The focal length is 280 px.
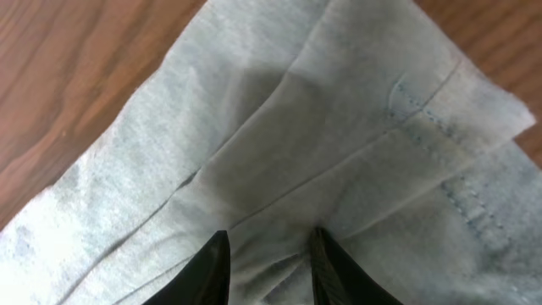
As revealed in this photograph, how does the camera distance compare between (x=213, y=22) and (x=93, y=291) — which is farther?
(x=93, y=291)

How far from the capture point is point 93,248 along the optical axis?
0.435 ft

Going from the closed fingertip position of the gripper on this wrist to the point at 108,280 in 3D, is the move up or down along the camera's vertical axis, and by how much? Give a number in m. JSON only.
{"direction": "down", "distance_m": 0.026}

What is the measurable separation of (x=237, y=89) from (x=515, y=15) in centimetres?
8.9

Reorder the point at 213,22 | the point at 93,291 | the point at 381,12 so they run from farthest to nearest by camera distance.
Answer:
the point at 93,291 → the point at 213,22 → the point at 381,12

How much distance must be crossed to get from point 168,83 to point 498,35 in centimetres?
11.6

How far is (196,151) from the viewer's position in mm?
112

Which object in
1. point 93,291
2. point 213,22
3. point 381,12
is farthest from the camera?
point 93,291

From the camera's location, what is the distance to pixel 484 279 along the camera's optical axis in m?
0.082

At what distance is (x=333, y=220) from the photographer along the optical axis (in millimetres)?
96

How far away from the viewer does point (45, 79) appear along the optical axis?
14.2 centimetres

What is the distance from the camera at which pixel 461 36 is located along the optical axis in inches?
3.27

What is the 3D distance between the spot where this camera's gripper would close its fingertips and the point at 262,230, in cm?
1.0

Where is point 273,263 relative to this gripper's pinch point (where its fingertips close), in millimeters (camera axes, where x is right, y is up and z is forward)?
(2, -7, 9)

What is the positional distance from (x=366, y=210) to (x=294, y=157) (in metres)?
0.030

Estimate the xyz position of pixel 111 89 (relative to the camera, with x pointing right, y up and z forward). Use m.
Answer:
(-0.074, 0.029, 0.128)

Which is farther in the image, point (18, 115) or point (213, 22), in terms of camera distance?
point (18, 115)

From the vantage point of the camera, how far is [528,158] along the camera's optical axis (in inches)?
3.07

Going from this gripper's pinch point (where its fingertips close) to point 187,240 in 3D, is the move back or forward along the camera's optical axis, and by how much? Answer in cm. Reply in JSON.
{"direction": "forward", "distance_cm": 2.0}

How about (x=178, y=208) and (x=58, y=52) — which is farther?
(x=58, y=52)

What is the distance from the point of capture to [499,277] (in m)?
0.081

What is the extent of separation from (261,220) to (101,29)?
0.117 metres

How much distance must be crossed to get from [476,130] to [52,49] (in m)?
0.189

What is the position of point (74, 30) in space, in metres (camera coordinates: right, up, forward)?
(-0.096, 0.060, 0.135)

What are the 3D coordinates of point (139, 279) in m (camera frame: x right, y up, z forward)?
(-0.059, -0.058, 0.124)

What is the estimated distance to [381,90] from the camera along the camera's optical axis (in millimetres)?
90

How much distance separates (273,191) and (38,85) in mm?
140
